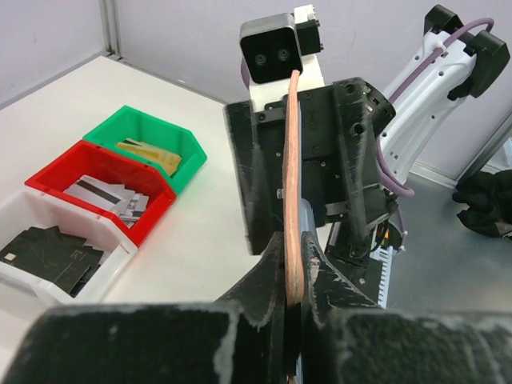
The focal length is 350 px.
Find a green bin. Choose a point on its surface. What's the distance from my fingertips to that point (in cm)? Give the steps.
Where the fingertips would meet: at (294, 236), depth ≈ 14.9 cm
Green bin: at (132, 124), depth ≈ 67.6 cm
Ahead = object depth − fingertip depth = 67.6 − 14.9 = 52.7 cm
Right of the fingertips ≈ -32.5 cm
Down from the fingertips ≈ -15.3 cm
Straight-line distance = √(ahead² + right² + down²) = √(52.7² + (-32.5)² + (-15.3)²) = 63.8 cm
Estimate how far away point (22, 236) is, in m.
0.503
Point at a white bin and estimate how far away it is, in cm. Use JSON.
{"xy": [30, 208], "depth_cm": 51.1}
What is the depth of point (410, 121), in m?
0.400
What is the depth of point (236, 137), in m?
0.237
